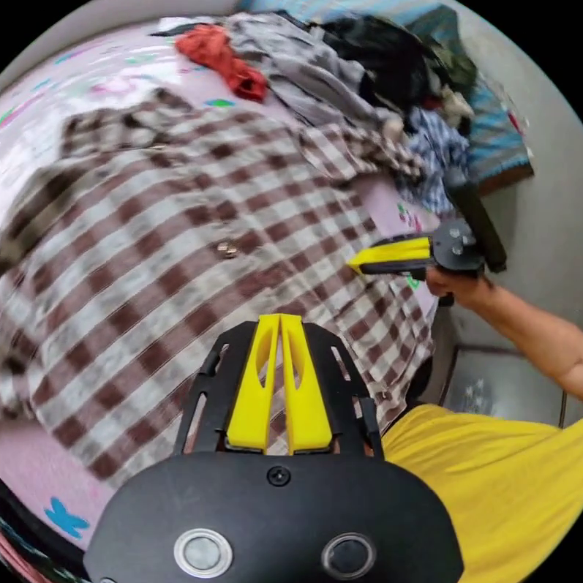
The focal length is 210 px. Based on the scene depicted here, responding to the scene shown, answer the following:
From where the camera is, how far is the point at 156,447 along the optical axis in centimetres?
16.0

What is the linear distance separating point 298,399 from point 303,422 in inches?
0.40

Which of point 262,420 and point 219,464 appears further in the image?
point 262,420

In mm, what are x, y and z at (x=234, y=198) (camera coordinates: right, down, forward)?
(-78, -135, 274)

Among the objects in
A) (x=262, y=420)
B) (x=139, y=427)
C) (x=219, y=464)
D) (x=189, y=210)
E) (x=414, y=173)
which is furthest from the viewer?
(x=414, y=173)

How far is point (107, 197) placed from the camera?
18.3 cm

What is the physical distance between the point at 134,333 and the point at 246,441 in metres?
0.202

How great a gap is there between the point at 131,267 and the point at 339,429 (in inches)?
9.82

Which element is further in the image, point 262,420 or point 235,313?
point 235,313

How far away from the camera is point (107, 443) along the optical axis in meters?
0.128

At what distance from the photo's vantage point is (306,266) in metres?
0.312

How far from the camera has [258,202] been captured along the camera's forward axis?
29.4 centimetres

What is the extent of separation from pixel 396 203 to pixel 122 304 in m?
0.656

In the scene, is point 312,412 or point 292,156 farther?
point 292,156

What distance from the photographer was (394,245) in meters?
0.260

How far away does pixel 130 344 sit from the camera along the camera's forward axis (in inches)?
6.90

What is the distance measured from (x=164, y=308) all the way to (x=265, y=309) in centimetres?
12.0

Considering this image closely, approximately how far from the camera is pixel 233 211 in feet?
0.888

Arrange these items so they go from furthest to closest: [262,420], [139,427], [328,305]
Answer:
[328,305] > [139,427] > [262,420]

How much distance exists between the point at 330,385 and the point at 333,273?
268 mm

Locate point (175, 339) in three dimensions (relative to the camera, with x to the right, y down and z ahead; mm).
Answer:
(-130, 51, 202)

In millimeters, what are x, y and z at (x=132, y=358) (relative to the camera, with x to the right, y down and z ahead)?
(-174, 68, 173)

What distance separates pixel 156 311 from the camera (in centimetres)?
19.7
